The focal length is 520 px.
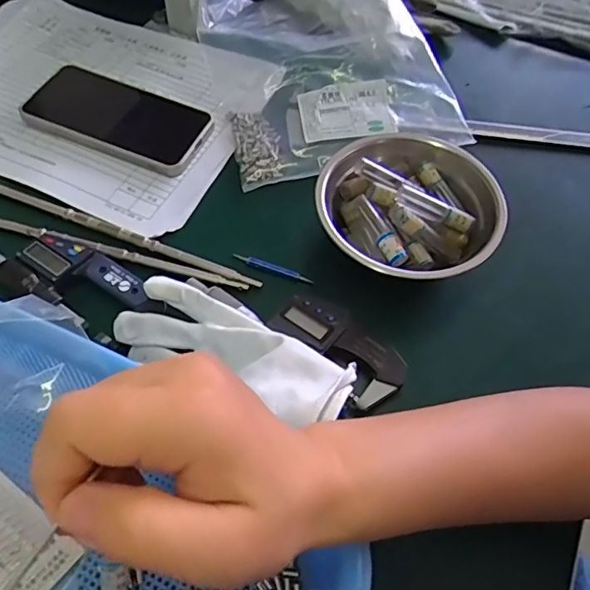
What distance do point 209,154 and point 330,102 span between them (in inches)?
4.50

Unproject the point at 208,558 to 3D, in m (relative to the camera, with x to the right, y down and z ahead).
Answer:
(-0.024, 0.075, 0.147)

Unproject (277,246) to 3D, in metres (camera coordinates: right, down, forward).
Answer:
(-0.013, -0.036, 0.387)

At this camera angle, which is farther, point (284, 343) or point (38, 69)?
point (38, 69)

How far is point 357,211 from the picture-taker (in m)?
0.373

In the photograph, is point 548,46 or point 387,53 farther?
point 548,46

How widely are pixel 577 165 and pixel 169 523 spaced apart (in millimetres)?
421

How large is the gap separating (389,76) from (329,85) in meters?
0.054

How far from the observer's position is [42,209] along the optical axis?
1.294ft

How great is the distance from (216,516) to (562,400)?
0.608ft

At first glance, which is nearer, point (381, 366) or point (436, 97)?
point (381, 366)

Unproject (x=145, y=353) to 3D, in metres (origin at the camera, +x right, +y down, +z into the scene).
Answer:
(-0.095, 0.037, 0.330)

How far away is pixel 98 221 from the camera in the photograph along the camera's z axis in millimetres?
388

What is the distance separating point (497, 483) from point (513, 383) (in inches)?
6.35

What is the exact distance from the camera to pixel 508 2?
540mm

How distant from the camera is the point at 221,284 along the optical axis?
36.4 centimetres

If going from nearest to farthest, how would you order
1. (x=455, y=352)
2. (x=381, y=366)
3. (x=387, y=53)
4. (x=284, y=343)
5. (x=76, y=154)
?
(x=284, y=343) → (x=381, y=366) → (x=455, y=352) → (x=76, y=154) → (x=387, y=53)

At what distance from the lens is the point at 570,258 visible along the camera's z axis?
38.9 cm

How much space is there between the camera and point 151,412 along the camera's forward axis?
0.498 feet

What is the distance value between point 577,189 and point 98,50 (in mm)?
455

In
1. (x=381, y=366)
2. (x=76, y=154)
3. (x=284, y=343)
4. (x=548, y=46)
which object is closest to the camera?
(x=284, y=343)

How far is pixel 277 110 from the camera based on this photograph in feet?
1.521

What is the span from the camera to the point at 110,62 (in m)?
0.497
